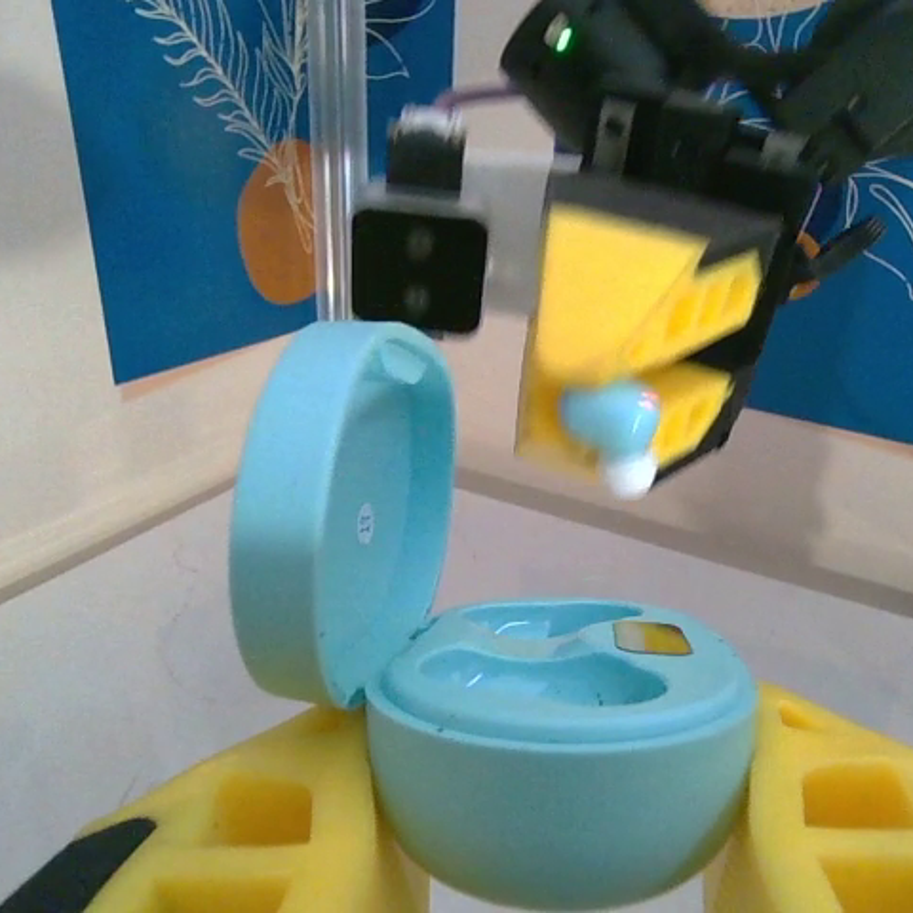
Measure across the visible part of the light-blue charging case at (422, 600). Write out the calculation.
True size ≈ 5.6 cm
Opposite edges: (252, 425), (691, 876)
Apparent size = √((691 - 252)² + (876 - 425)²) = 629 px
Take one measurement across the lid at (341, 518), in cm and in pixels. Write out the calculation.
True size ≈ 3.7 cm
Opposite edges: (327, 703), (356, 322)
Apparent size = √((356 - 327)² + (703 - 322)²) = 382 px
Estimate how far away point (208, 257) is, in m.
0.669
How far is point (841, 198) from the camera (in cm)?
60.7
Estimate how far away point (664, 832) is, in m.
0.063
